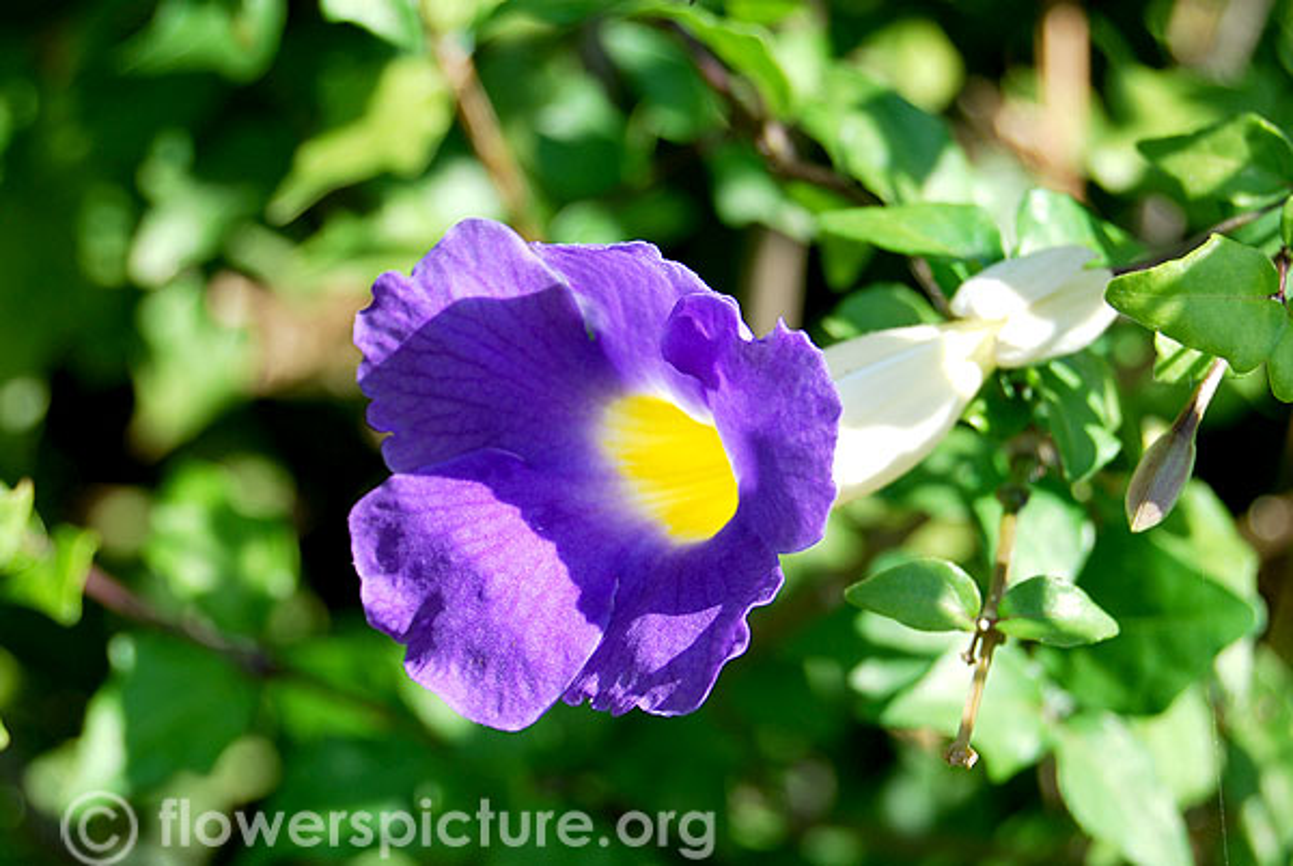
I'm about to grab the ruffled purple petal at pixel (485, 582). How wide is it, in cm? Format: JSON
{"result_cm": 2.6}
Set the gripper width for the thunbergia erecta flower at pixel (578, 475): how wide is it, in cm? Format: JSON
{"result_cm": 4.7}
Tell me how long the twig at pixel (994, 597) is, end to end. (Unit: cm) Format: JSON
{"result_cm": 3.5}
